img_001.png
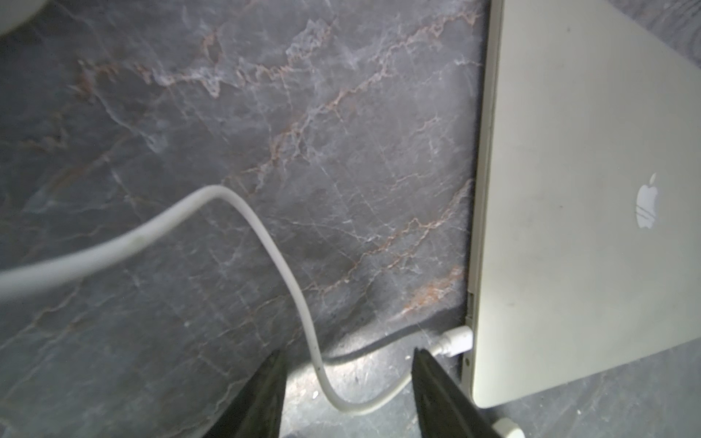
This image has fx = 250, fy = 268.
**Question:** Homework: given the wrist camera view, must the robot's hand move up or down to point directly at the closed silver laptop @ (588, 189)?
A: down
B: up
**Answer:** B

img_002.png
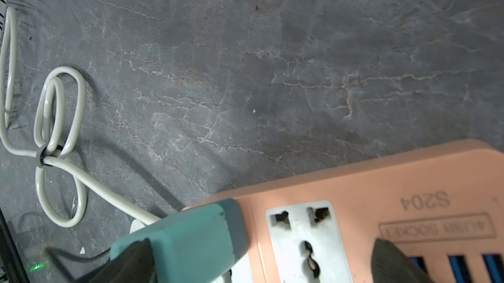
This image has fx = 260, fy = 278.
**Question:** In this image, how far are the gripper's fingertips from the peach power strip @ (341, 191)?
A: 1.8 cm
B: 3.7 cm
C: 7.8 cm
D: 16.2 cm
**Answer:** B

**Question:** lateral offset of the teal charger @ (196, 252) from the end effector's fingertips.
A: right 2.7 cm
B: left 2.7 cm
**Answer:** B

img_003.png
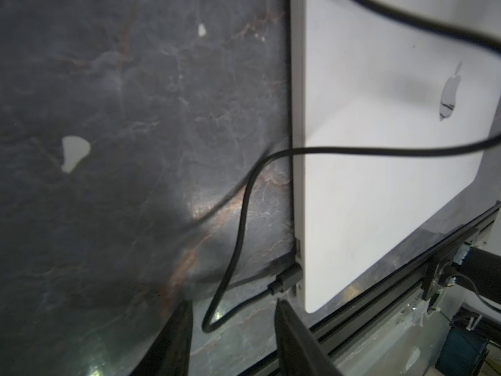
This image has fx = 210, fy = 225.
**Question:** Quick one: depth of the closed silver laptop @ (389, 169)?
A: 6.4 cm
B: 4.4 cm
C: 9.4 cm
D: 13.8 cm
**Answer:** D

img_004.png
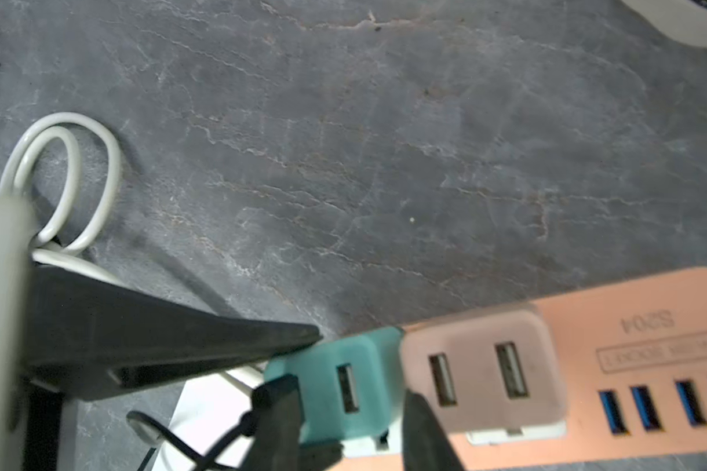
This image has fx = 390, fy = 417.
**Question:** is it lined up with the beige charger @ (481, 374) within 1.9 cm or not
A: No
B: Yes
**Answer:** A

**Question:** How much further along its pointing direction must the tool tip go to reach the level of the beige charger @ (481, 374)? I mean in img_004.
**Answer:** 0.8 cm

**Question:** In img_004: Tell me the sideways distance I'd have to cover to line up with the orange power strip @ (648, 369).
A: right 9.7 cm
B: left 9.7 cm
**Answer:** A

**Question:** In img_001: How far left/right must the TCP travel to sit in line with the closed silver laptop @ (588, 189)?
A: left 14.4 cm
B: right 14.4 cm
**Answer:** B

